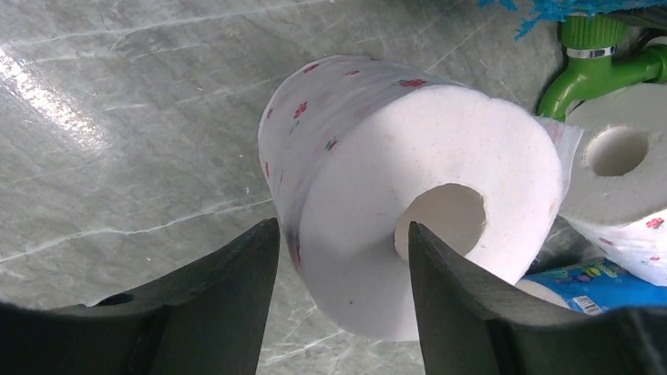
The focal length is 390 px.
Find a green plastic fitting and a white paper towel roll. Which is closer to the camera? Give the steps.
Green plastic fitting: at (594, 76), depth ~ 26.5 cm
White paper towel roll: at (653, 203), depth ~ 23.0 cm
Compare the depths: 23.0 < 26.5
Answer: white paper towel roll
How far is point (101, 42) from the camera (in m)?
0.18
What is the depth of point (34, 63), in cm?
17.7
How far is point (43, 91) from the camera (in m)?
0.18
